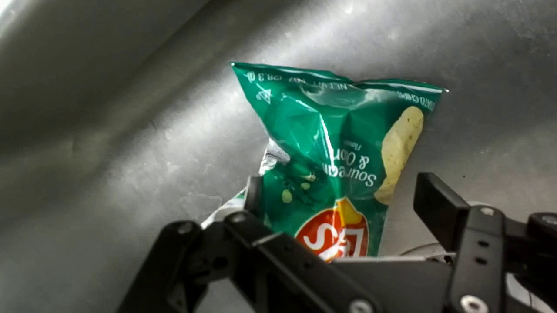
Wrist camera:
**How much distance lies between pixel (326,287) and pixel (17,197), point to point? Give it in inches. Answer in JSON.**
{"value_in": 8.1}

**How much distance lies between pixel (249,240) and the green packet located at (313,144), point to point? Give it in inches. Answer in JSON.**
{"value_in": 3.0}

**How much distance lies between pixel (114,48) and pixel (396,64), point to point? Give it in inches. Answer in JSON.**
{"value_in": 6.4}

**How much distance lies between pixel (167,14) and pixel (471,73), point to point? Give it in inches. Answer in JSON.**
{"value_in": 7.1}

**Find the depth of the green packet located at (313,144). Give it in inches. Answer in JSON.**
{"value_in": 6.5}

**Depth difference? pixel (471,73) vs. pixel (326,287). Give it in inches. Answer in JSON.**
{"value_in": 4.6}

